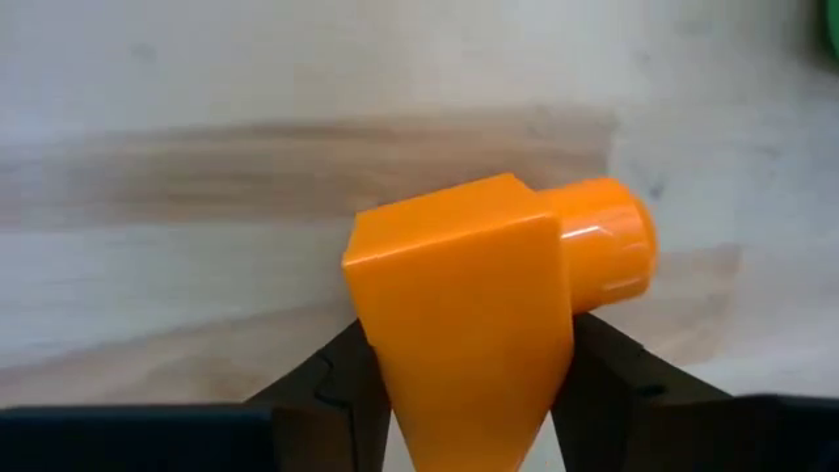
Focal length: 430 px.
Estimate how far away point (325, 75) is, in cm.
8.6
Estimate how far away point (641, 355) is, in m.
0.072
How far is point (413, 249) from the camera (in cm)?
6.7
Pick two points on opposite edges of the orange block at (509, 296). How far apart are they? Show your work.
Actual span ≈ 4.9 cm
Edges: (479, 181), (543, 420)
Span in pixels = sqrt((543 - 479)^2 + (420 - 181)^2) = 247 px
